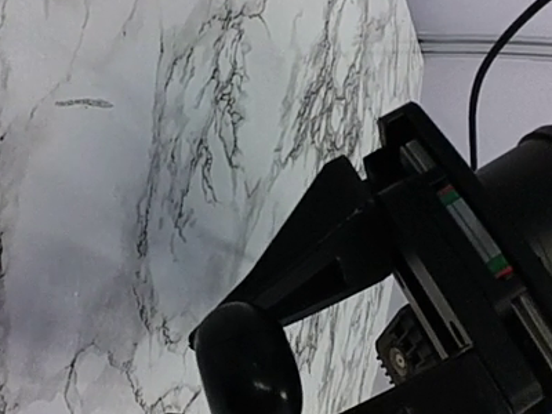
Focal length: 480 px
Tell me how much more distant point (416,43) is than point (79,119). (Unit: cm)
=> 53.0 cm
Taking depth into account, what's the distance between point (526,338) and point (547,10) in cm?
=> 73.7 cm
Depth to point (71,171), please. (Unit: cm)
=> 16.6 cm
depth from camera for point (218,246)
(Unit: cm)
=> 26.1 cm
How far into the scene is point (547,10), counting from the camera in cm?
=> 63.5 cm
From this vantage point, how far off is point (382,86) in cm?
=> 53.3 cm
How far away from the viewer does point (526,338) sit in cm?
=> 10.4 cm
